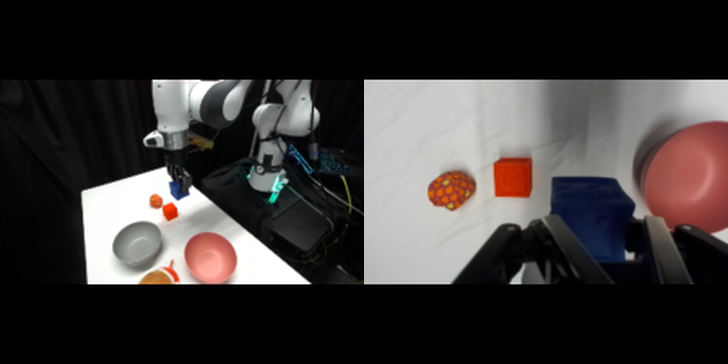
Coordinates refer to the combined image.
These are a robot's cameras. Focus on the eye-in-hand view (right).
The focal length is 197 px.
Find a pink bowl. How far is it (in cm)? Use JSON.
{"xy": [689, 172], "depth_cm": 34.7}
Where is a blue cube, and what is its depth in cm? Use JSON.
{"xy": [594, 218], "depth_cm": 12.6}
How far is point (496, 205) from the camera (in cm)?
37.5
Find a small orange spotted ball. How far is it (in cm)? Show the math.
Position in the image: (452, 191)
Endpoints: (435, 205), (465, 174)
Apparent size = sqrt((465 - 435)^2 + (205 - 174)^2) = 43 px
Real size: about 6.9 cm
Distance = focal length * real size / apparent size = 197 * 6.9 / 43 = 31.6 cm
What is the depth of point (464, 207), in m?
0.378
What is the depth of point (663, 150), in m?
0.334
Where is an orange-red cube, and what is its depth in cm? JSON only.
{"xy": [514, 176], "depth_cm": 31.0}
